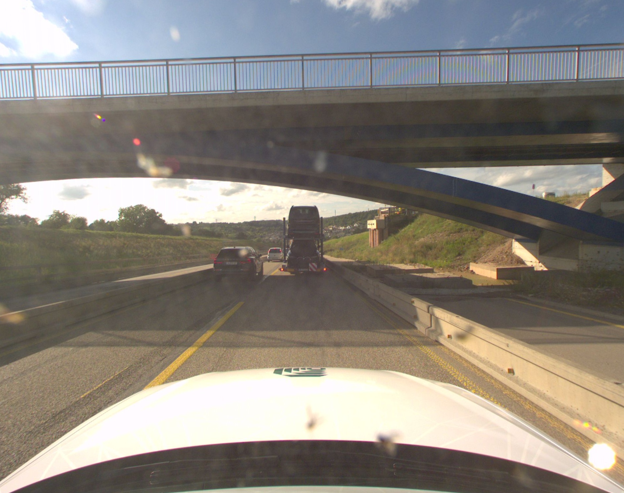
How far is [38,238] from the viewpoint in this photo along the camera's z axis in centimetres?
5655

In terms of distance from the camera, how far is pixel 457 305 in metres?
8.23

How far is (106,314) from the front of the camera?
733 cm

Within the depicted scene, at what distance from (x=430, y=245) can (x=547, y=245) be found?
33.7ft

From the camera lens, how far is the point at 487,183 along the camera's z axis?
14.7 meters

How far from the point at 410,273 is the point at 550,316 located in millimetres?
12809

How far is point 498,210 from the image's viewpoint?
15.8 meters

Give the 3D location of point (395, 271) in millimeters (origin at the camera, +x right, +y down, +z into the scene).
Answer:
(5515, 1640, 21800)

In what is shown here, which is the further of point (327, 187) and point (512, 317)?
point (327, 187)

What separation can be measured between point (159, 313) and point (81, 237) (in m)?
78.7

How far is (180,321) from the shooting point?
21.4 feet

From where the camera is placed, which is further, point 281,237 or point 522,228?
point 522,228

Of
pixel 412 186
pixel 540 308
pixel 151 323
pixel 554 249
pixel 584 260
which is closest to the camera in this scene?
pixel 151 323

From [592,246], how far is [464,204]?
21.9 feet

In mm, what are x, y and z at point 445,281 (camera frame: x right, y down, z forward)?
(6909, 1799, 17041)

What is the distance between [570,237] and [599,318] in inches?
640

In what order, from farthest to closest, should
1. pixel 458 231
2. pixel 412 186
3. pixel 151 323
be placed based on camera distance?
pixel 458 231, pixel 412 186, pixel 151 323

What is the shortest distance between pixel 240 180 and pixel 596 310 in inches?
688

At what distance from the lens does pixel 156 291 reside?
10.2m

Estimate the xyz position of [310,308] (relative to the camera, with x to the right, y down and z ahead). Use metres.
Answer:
(-0.08, 1.53, 7.95)

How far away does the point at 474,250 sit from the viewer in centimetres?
2613

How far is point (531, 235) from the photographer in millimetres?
20097

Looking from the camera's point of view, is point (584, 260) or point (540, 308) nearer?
point (540, 308)
